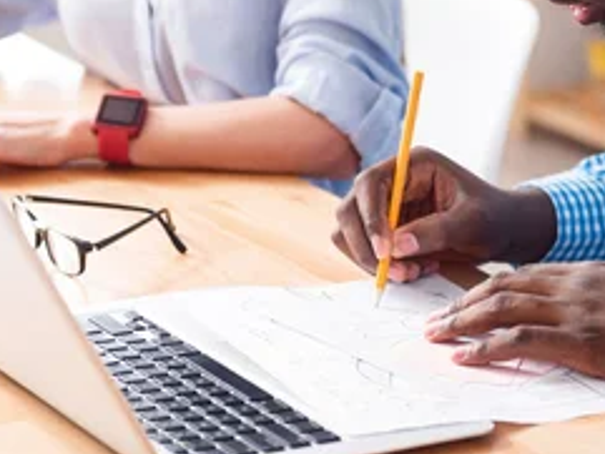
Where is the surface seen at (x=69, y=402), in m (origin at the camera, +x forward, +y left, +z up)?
(1.20, 0.15, -0.11)

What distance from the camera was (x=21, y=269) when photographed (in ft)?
3.63

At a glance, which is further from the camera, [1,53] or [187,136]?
[1,53]

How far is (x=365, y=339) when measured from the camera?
1352mm

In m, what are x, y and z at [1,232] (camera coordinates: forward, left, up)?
(1.09, 0.17, 0.00)

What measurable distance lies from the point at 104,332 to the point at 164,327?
4 cm

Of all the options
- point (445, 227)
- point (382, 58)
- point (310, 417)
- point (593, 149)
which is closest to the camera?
point (310, 417)

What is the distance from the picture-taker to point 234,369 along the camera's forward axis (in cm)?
128

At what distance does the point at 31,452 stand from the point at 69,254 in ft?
1.15

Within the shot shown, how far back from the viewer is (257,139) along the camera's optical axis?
178 cm

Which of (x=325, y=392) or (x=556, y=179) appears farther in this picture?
(x=556, y=179)

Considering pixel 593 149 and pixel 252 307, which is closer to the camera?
pixel 252 307

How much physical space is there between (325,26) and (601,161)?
323 mm

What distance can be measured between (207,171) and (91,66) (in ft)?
1.26

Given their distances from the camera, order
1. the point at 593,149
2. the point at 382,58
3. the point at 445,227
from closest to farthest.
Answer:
the point at 445,227, the point at 382,58, the point at 593,149

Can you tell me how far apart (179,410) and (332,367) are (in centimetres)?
13

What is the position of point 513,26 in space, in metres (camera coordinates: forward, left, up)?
(2.06, -0.23, 0.22)

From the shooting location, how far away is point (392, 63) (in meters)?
1.93

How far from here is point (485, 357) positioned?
130cm

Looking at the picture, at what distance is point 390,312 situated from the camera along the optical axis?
1.41 m

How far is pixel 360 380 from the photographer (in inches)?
50.1

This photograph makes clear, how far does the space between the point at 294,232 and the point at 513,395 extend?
1.26 feet

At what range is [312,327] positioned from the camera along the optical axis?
4.50ft
